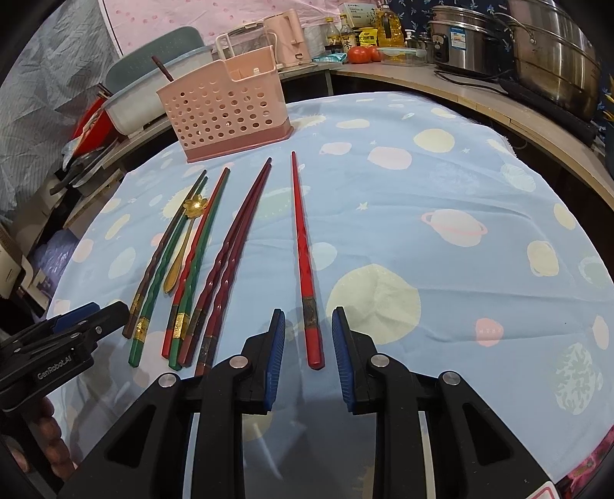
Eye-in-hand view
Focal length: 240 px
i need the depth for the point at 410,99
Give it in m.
Approx. 0.378 m
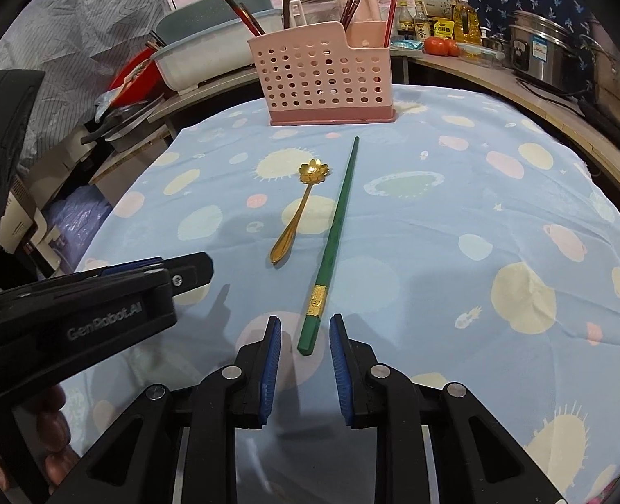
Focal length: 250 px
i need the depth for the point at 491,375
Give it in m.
Approx. 0.092 m
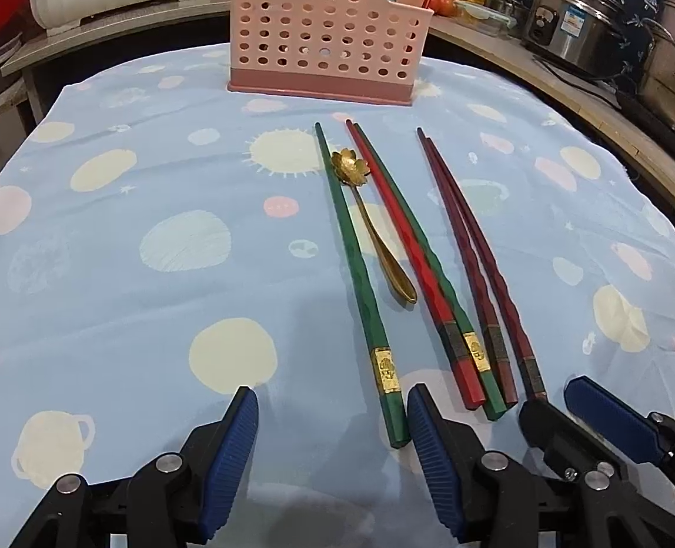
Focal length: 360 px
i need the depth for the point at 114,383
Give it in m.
Approx. 0.120 m
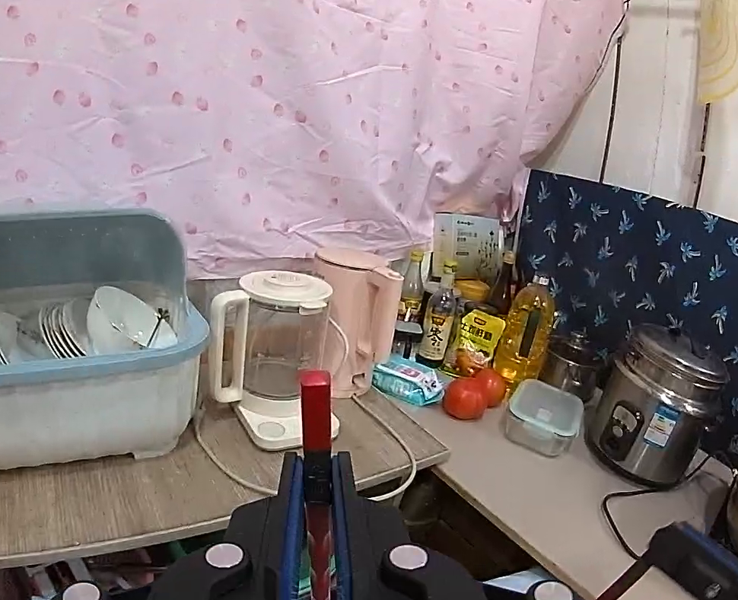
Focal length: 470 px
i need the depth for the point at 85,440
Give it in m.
Approx. 0.476 m
